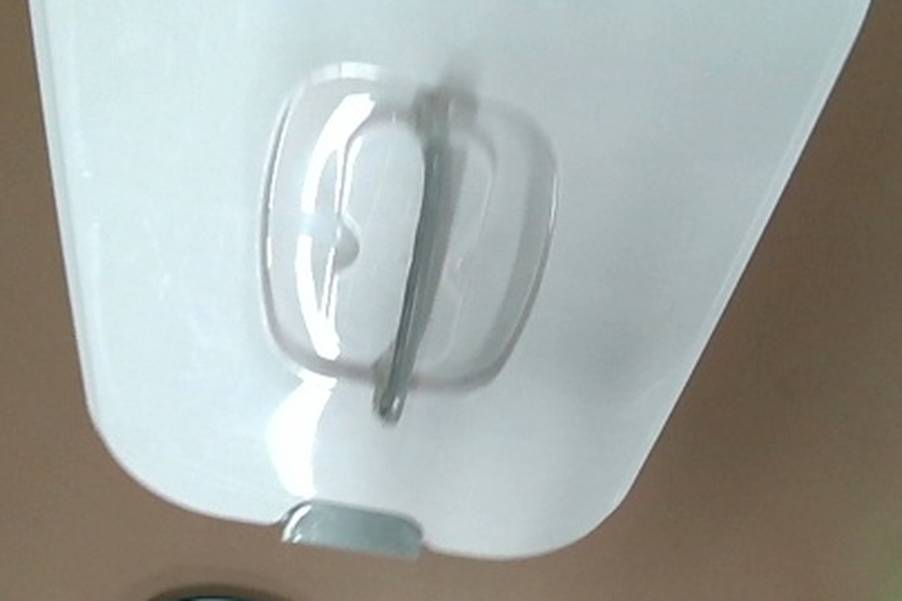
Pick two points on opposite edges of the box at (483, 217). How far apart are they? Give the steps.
True size ≈ 24.6 cm
Edge pixels: (59, 217), (769, 217)
Size in pixels = 769 - 59 = 710 px
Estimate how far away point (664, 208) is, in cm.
29.0
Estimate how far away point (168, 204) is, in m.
0.292
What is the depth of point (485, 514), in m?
0.399
